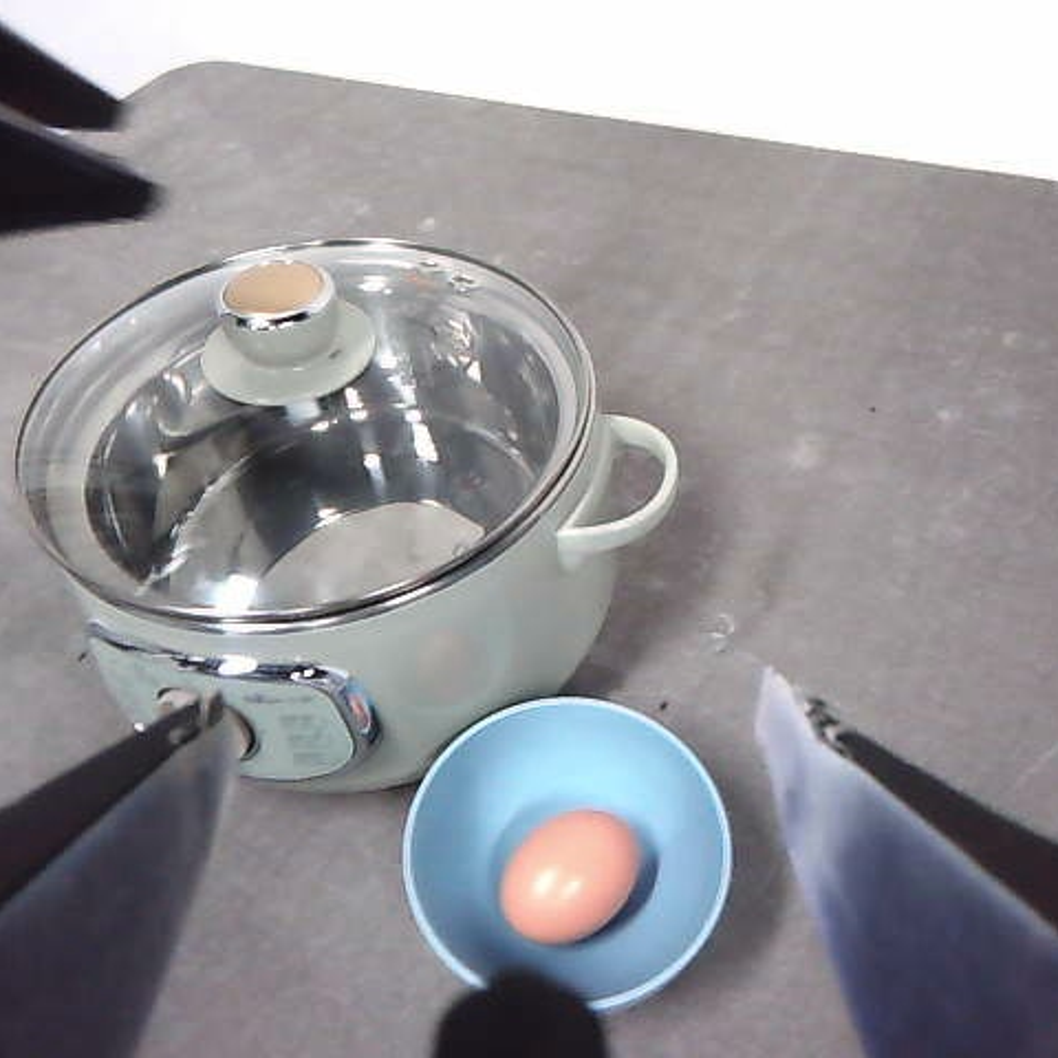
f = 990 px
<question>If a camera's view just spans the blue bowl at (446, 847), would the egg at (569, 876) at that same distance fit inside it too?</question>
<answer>yes</answer>
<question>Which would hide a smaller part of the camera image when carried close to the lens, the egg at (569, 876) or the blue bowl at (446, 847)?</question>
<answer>the egg</answer>
